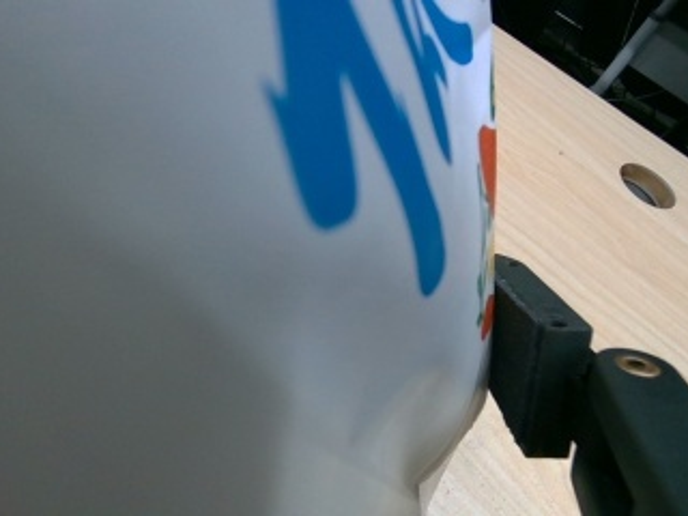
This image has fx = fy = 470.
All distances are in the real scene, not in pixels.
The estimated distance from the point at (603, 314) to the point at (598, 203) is 10.4 cm.
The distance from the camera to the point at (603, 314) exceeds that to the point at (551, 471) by 6.5 cm.
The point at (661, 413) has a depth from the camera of 6.1 cm.
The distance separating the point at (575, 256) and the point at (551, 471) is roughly 14.5 cm.
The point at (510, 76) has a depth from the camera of 41.9 cm.
